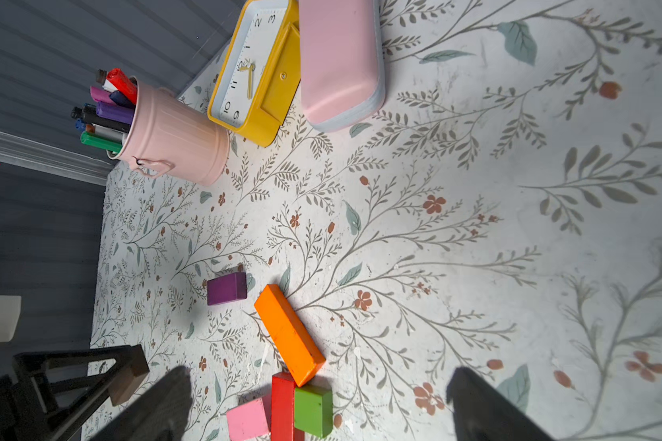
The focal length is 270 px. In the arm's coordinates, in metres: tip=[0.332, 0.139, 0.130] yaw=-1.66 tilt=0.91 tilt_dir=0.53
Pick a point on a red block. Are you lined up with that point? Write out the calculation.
Red block: at (284, 416)
Spot straight below the gripper: (426, 340)
Gap right in the picture ≈ -0.124 m
Gap up in the picture ≈ -0.068 m
Picture right, in the arm's axes = (cos(yaw), sin(yaw)) = (cos(-1.66), sin(-1.66)) = (-0.089, -0.996)
Picture up, in the arm's axes = (-sin(yaw), cos(yaw)) = (0.996, -0.089)
Move = gap right × picture right + gap up × picture up = -0.124 × (-0.089, -0.996) + (-0.068) × (0.996, -0.089) = (-0.057, 0.130) m
Goal = tip + move = (0.332, 0.139) + (-0.057, 0.130) = (0.275, 0.269) m
Length of the move = √((-0.057)² + 0.130²) = 0.142 m
Lined up (within 0.02 m)? 0.142 ≥ 0.02, so no
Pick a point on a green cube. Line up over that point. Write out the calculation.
Green cube: at (313, 410)
Spot straight below the gripper: (426, 340)
Gap right in the picture ≈ -0.091 m
Gap up in the picture ≈ -0.056 m
Picture right, in the arm's axes = (cos(yaw), sin(yaw)) = (cos(-1.66), sin(-1.66)) = (-0.089, -0.996)
Picture up, in the arm's axes = (-sin(yaw), cos(yaw)) = (0.996, -0.089)
Move = gap right × picture right + gap up × picture up = -0.091 × (-0.089, -0.996) + (-0.056) × (0.996, -0.089) = (-0.048, 0.096) m
Goal = tip + move = (0.332, 0.139) + (-0.048, 0.096) = (0.284, 0.235) m
Length of the move = √((-0.048)² + 0.096²) = 0.107 m
Lined up already (within 0.02 m)? 0.107 ≥ 0.02, so no
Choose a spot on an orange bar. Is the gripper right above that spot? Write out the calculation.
Orange bar: at (289, 333)
Spot straight below the gripper: (426, 340)
Gap right in the picture ≈ -0.120 m
Gap up in the picture ≈ -0.004 m
Picture right, in the arm's axes = (cos(yaw), sin(yaw)) = (cos(-1.66), sin(-1.66)) = (-0.089, -0.996)
Picture up, in the arm's axes = (-sin(yaw), cos(yaw)) = (0.996, -0.089)
Move = gap right × picture right + gap up × picture up = -0.120 × (-0.089, -0.996) + (-0.004) × (0.996, -0.089) = (0.007, 0.120) m
Goal = tip + move = (0.332, 0.139) + (0.007, 0.120) = (0.339, 0.259) m
Length of the move = √(0.007² + 0.120²) = 0.120 m
Lined up (within 0.02 m)? 0.120 ≥ 0.02, so no
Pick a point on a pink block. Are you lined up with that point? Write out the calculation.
Pink block: at (247, 419)
Spot straight below the gripper: (426, 340)
Gap right in the picture ≈ -0.173 m
Gap up in the picture ≈ -0.082 m
Picture right, in the arm's axes = (cos(yaw), sin(yaw)) = (cos(-1.66), sin(-1.66)) = (-0.089, -0.996)
Picture up, in the arm's axes = (-sin(yaw), cos(yaw)) = (0.996, -0.089)
Move = gap right × picture right + gap up × picture up = -0.173 × (-0.089, -0.996) + (-0.082) × (0.996, -0.089) = (-0.066, 0.180) m
Goal = tip + move = (0.332, 0.139) + (-0.066, 0.180) = (0.266, 0.319) m
Length of the move = √((-0.066)² + 0.180²) = 0.192 m
Lined up (within 0.02 m)? 0.192 ≥ 0.02, so no
